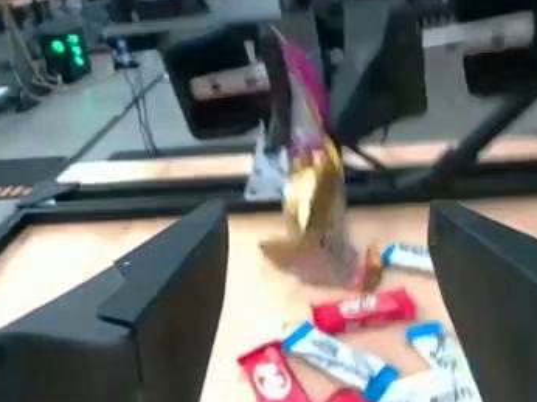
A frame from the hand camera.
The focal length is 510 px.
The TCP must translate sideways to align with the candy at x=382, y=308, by 0.072 m to the right.
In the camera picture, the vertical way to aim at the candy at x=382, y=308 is down.
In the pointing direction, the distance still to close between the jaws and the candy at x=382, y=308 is 0.256 m.
